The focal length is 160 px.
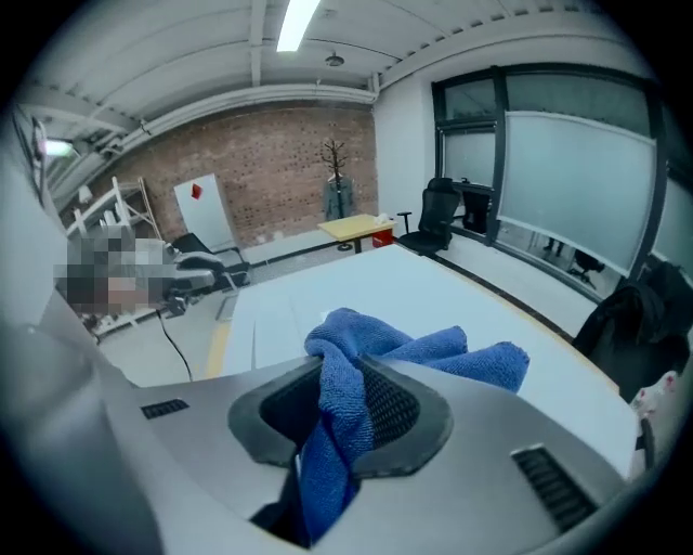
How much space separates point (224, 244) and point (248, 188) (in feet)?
3.255

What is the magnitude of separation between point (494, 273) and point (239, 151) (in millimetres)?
3781

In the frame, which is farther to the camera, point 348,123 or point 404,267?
point 348,123

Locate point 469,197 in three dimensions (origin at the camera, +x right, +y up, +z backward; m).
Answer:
(1.679, 1.041, -1.749)

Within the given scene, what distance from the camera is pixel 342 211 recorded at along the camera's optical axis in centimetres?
269.1

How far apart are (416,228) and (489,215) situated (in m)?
1.082

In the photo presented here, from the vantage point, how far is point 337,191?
2.512 m

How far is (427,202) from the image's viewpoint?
6.166ft

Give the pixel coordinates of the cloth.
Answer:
[345,379]

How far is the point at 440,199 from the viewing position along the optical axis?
1697 mm

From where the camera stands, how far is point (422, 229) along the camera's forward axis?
2.072 metres

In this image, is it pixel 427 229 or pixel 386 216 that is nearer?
pixel 386 216

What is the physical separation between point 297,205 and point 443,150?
241.5cm

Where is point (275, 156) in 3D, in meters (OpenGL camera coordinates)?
(-1.038, 1.836, -2.097)

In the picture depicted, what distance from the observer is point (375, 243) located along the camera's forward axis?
283.9 cm

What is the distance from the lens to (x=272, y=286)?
0.238 m

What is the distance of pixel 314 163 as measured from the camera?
2.365m

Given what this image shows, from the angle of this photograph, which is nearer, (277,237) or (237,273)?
(237,273)
